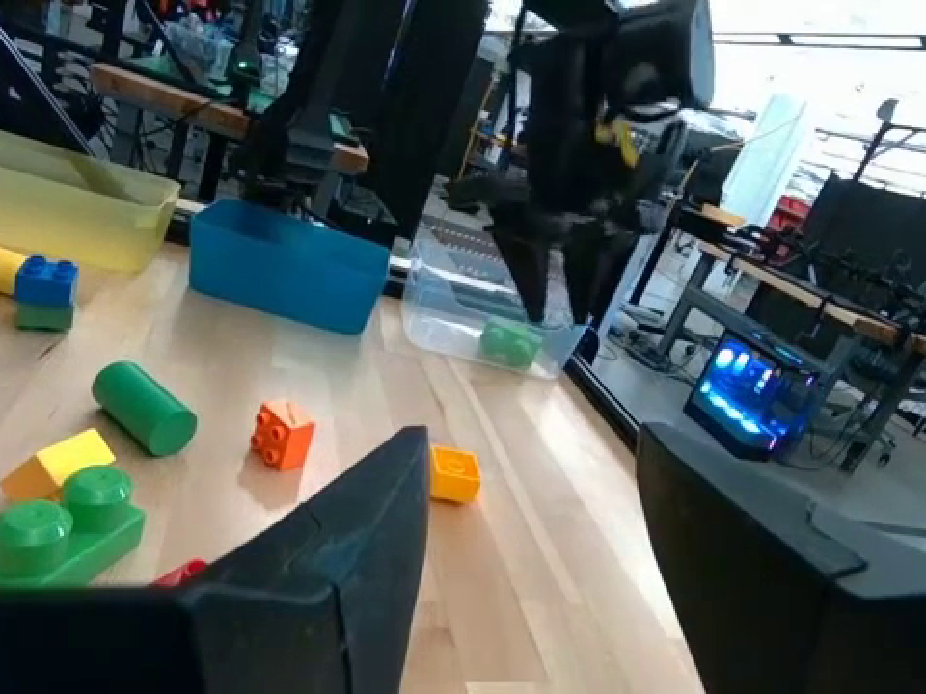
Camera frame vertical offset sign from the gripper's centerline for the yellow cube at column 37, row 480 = down
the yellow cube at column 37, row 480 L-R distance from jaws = left: 201 mm
